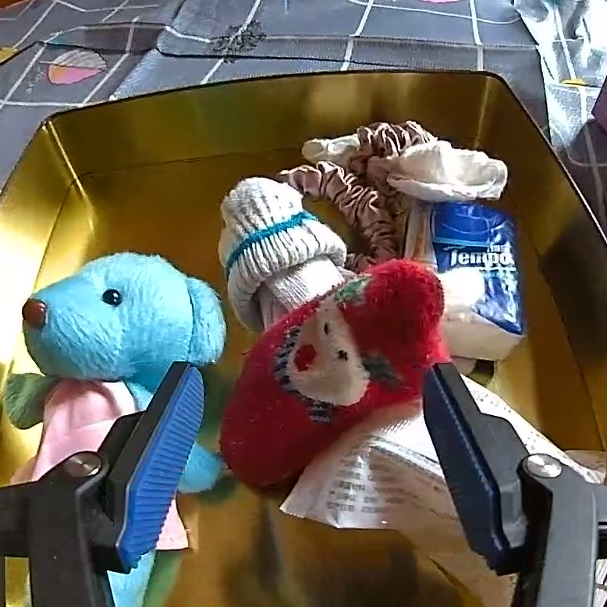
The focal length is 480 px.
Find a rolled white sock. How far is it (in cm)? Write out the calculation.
Position in the image: (276, 253)
Edge pixels: (224, 272), (316, 216)
Size in the image = √((316 - 224)² + (272 - 216)²) = 108 px
True size ≈ 4.5 cm
Depth = focal length × true size / size in the image = 480 × 4.5 / 108 = 20.0 cm
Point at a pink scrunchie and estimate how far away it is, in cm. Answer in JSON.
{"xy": [362, 182], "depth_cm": 23.2}
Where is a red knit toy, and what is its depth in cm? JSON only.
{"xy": [338, 378], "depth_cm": 14.3}
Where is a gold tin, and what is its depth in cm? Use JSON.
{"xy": [73, 198], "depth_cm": 28.3}
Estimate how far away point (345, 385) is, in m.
0.14
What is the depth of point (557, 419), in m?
0.18
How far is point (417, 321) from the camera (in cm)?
13.6
